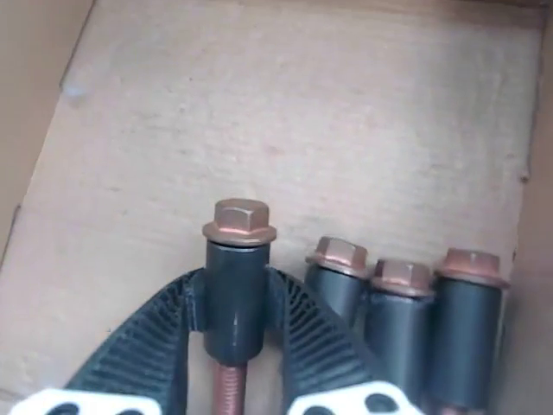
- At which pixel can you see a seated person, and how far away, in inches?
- I don't see any seated person in this image.
- Does this frame include the cardboard box?
- Yep
- Locate a sleeved bolt and estimate the distance from the camera (inches).
- column 239, row 226, 4.3 inches
